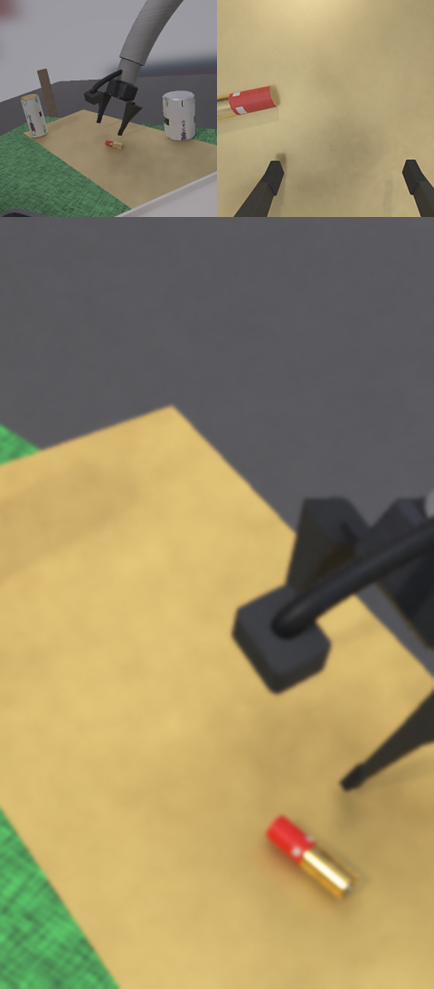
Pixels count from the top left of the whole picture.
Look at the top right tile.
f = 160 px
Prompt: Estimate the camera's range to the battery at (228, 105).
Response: About 99 mm.

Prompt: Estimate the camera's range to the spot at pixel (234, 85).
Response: About 113 mm.

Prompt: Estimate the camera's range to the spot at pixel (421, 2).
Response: About 121 mm.

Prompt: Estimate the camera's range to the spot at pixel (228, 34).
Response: About 110 mm.

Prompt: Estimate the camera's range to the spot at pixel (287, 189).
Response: About 121 mm.

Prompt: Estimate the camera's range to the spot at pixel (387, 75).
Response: About 122 mm.

